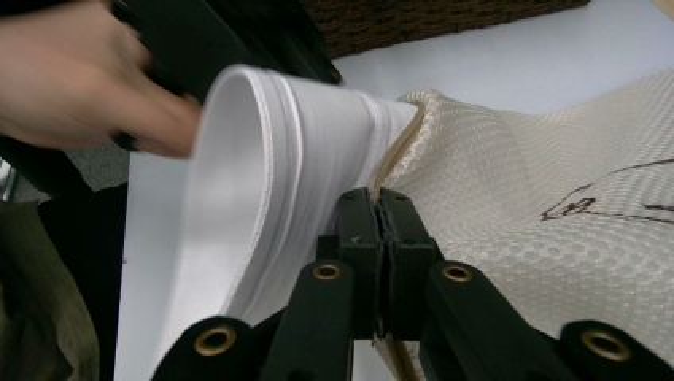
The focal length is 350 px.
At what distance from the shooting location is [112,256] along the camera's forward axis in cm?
33.8

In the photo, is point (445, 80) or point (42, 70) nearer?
point (42, 70)

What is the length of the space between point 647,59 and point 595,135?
0.117 meters

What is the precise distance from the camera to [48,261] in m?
0.322

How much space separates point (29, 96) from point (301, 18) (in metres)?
0.122

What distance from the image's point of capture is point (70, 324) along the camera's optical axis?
0.297 metres

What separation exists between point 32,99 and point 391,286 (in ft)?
0.555

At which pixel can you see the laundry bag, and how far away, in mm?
(541, 183), 229 mm

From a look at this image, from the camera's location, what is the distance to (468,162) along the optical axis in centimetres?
18.5

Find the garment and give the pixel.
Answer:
(263,159)

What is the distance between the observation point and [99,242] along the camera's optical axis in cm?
34.4

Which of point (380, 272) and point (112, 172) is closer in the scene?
point (380, 272)

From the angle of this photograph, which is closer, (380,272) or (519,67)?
(380,272)

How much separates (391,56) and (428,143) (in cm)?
18.7

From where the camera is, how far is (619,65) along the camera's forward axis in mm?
290

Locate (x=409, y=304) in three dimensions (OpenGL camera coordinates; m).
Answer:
(0.017, -0.026, -0.080)

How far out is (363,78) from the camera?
309 mm

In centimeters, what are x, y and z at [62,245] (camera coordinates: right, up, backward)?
(-27.1, -5.5, -33.9)

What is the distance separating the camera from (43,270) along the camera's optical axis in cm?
31.7
